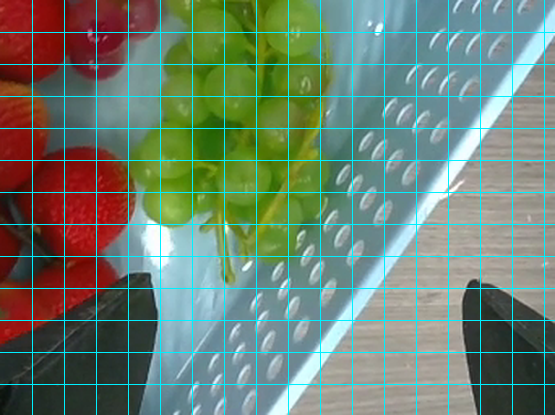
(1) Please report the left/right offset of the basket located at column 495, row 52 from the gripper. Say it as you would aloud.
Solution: five centimetres to the right
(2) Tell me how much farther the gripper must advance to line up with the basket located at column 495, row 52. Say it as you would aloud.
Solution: seven centimetres
